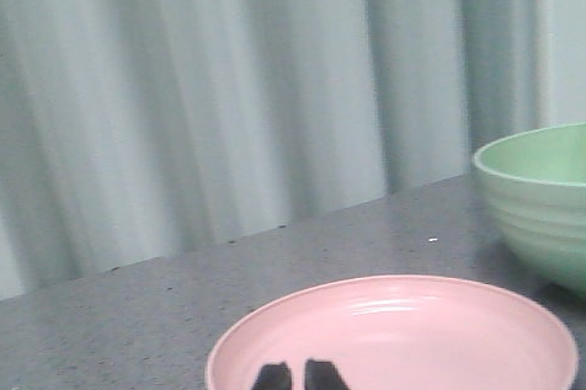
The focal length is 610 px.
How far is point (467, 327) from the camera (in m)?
0.38
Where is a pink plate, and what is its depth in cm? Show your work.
Location: (459, 366)
Edges: (210, 357), (571, 384)
Span in the image = √((571 − 210)² + (384 − 357)²) = 362 px
Actual span ≈ 19.1 cm
Distance = focal length × actual span / span in the image = 610 × 19.1 / 362 = 32.2 cm
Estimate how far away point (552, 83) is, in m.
0.81
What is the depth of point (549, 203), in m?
0.34
